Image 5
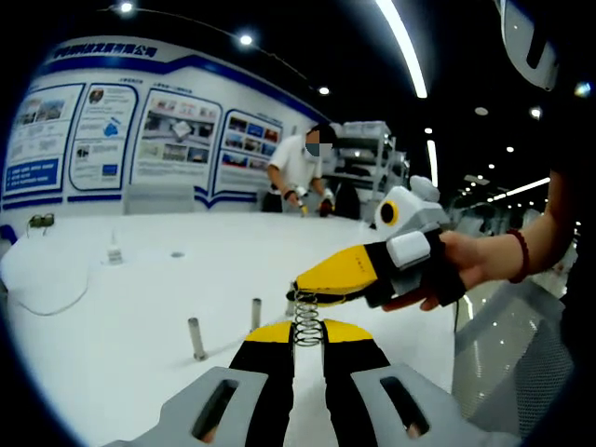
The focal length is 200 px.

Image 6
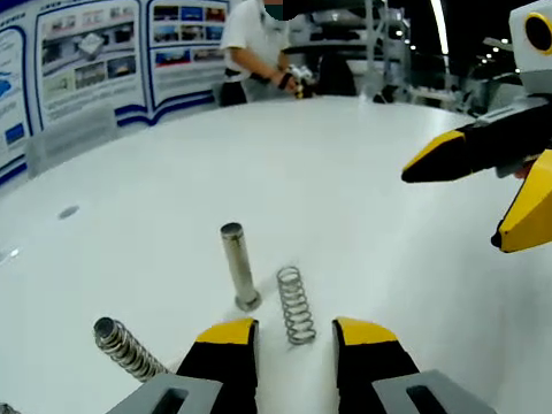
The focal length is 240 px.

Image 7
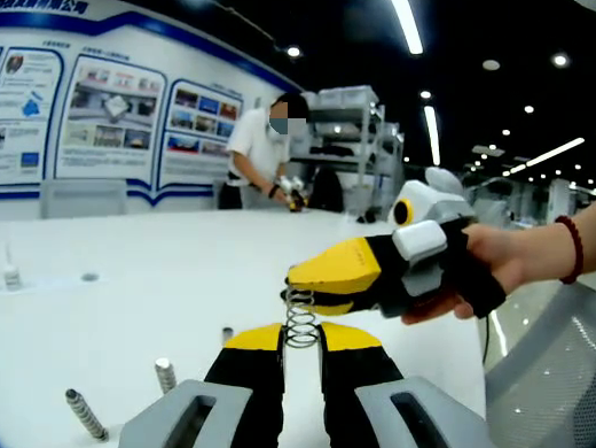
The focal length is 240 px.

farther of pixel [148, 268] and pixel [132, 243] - pixel [132, 243]
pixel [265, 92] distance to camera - 2.86 metres
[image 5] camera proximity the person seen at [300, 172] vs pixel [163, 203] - pixel [163, 203]
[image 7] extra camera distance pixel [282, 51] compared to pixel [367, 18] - 0.89 metres
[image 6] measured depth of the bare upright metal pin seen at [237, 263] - 0.13 metres
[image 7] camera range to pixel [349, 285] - 0.13 metres
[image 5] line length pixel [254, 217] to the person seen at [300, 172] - 0.64 metres
